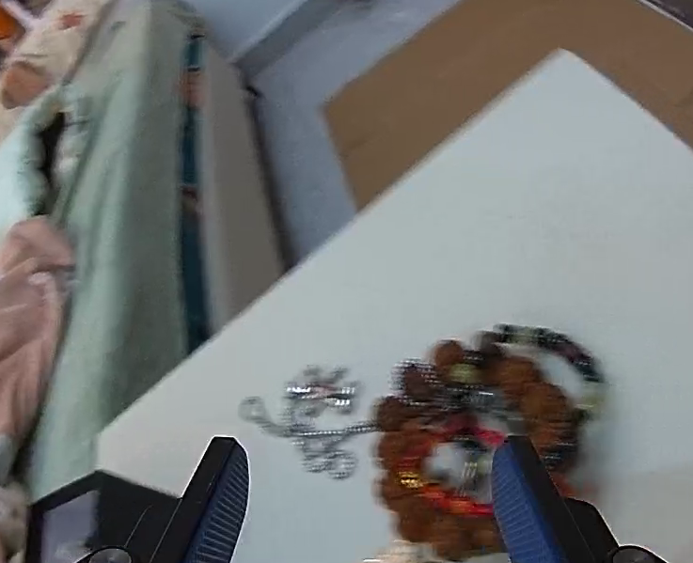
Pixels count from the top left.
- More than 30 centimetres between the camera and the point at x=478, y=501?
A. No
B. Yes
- A
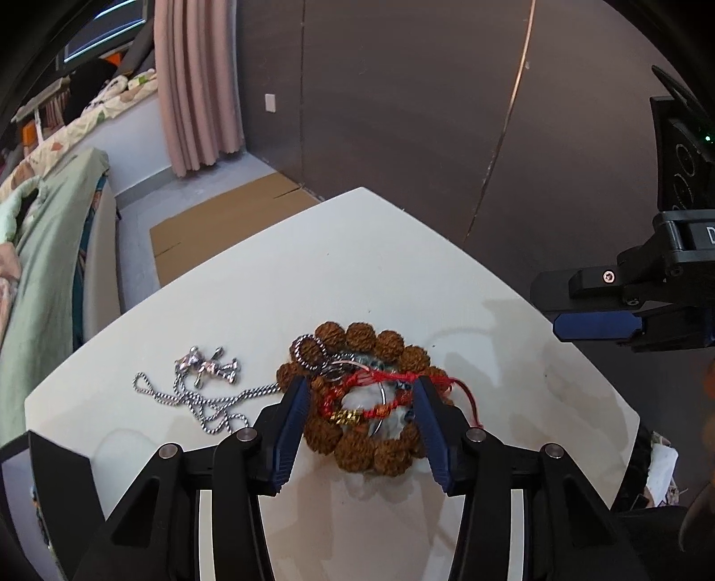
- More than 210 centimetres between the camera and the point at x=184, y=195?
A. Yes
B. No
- B
